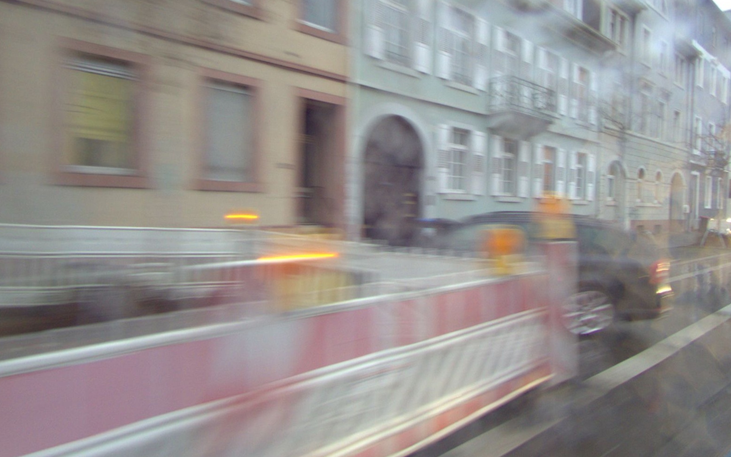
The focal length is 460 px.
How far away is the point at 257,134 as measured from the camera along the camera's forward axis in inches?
390

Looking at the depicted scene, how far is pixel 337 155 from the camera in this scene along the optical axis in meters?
11.5

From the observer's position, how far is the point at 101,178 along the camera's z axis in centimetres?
811

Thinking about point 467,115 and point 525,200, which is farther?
point 525,200

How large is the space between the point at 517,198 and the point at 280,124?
9.56 metres

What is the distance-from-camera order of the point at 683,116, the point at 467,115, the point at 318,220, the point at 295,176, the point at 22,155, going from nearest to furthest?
the point at 22,155 → the point at 295,176 → the point at 318,220 → the point at 467,115 → the point at 683,116

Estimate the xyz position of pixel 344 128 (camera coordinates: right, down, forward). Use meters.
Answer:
(-0.52, -2.36, 11.34)

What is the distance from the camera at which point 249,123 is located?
9948mm

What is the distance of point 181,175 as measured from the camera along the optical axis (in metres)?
9.00

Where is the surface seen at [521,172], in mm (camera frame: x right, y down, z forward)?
(5594, -1943, 16374)

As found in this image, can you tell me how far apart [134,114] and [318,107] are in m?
4.37

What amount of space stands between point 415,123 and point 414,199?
208 cm

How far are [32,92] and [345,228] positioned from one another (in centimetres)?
658

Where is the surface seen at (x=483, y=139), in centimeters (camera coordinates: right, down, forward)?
(384, -276, 1480)

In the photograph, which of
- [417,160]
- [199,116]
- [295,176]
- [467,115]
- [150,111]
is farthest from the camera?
[467,115]

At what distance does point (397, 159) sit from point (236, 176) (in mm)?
4681

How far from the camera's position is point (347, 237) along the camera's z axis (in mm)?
11569

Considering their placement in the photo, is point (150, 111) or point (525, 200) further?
point (525, 200)

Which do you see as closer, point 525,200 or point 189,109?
point 189,109

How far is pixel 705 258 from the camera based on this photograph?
15.1m

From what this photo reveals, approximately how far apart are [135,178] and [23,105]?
1.89m

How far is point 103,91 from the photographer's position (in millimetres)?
12887

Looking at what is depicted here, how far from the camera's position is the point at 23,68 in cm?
737
